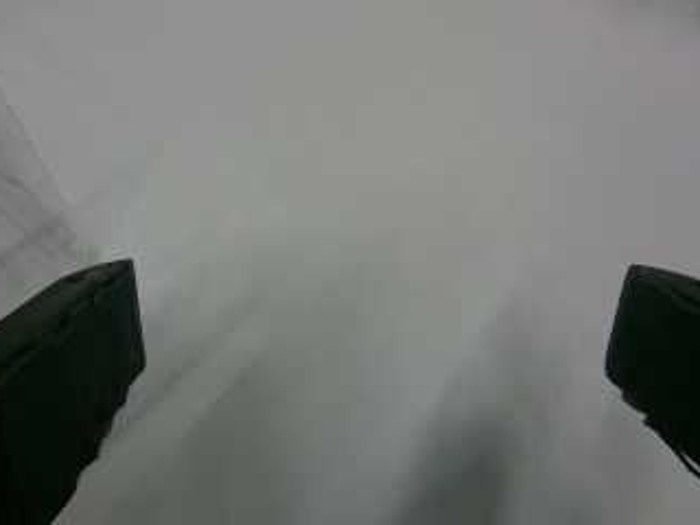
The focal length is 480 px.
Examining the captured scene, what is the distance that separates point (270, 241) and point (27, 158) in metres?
0.086

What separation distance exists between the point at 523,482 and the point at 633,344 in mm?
48

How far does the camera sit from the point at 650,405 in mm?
82

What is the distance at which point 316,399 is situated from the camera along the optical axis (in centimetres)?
11.8

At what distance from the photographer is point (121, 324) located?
80 millimetres

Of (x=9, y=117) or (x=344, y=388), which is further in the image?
(x=9, y=117)

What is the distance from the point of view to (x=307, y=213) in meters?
0.149

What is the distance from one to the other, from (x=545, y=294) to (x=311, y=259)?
0.070m

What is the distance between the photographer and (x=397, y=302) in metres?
0.136

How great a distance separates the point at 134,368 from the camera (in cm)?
8.4

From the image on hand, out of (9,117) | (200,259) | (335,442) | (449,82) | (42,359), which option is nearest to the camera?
(42,359)

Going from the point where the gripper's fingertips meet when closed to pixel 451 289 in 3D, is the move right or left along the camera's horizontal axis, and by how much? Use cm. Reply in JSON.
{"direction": "right", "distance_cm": 2.5}

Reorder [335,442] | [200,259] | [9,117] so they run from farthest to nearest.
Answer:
[9,117], [200,259], [335,442]

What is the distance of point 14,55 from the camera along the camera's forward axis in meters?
0.176

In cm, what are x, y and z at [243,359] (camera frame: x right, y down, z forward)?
(-2.7, 2.5, 12.1)

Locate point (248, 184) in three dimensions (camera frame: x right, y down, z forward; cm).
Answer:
(-3.3, -2.5, 15.3)

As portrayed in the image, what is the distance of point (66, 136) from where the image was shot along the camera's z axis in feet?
0.512

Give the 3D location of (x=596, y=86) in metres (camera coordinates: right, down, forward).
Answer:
(0.104, -0.074, 0.203)

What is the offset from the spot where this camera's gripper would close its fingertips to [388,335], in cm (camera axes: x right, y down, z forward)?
(0.5, 1.2, 1.6)

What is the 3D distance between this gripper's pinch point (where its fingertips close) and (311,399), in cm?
3.0

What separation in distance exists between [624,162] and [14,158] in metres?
0.213

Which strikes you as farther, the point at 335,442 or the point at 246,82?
the point at 246,82

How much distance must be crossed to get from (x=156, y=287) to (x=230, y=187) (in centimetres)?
4.1

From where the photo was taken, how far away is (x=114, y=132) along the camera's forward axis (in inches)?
6.27

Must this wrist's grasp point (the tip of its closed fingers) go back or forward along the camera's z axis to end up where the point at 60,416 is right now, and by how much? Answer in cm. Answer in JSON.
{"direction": "back", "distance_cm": 5.0}

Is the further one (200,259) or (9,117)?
(9,117)
